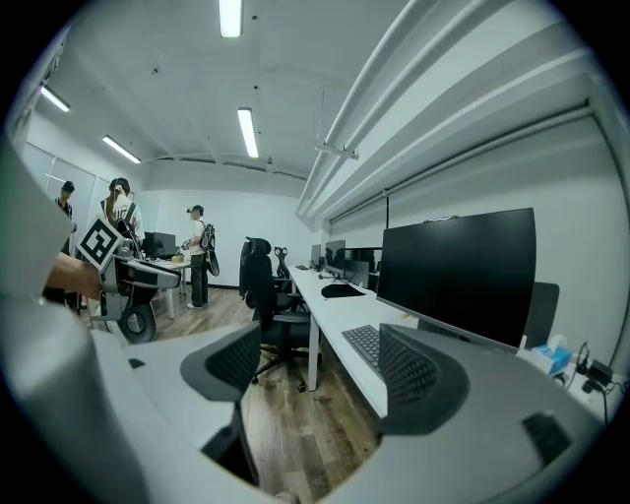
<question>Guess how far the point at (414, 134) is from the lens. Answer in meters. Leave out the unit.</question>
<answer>0.832</answer>
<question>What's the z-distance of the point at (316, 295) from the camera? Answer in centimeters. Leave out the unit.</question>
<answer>108.1</answer>
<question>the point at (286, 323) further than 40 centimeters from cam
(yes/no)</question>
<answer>Yes.</answer>
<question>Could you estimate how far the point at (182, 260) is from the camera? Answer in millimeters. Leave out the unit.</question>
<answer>2174</answer>
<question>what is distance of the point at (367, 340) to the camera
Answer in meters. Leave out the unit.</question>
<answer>0.476</answer>
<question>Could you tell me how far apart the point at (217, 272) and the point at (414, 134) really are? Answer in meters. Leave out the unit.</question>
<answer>3.322</answer>
